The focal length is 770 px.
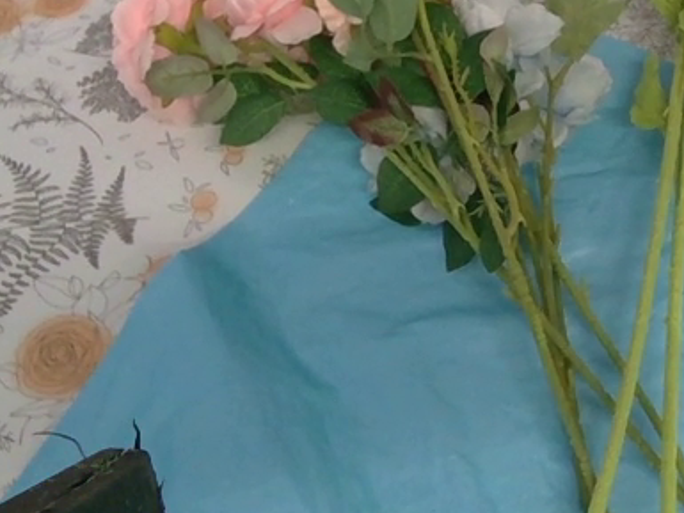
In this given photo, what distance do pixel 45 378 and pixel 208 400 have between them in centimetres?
8.6

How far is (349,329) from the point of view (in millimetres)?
375

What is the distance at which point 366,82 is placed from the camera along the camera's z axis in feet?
1.31

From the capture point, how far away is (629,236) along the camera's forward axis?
1.257 feet

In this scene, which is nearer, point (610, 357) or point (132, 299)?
point (610, 357)

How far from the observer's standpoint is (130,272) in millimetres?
404

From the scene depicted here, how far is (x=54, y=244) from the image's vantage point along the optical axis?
41.7cm

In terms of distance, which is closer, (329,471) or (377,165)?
(329,471)

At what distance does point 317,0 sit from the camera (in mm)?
400

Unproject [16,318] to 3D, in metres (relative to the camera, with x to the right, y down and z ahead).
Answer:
(-0.147, 0.028, 0.397)

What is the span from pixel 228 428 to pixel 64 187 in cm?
17.4

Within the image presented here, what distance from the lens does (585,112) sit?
405 mm

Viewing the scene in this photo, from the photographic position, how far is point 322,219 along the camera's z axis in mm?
409

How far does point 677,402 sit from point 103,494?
27.4cm

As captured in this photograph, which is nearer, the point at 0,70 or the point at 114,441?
the point at 114,441

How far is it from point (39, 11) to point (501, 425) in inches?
14.69

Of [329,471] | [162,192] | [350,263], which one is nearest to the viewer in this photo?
[329,471]

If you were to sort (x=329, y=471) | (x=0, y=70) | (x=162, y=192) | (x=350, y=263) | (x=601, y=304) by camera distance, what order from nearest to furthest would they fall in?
(x=329, y=471), (x=601, y=304), (x=350, y=263), (x=162, y=192), (x=0, y=70)

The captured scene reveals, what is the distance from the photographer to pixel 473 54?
374 millimetres

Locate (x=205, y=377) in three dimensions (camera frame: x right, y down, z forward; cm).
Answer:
(-5.5, 5.0, 34.4)

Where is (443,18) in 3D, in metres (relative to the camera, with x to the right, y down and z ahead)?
(0.051, -0.120, 0.381)

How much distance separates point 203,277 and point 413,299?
97mm

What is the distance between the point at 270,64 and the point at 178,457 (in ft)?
0.66
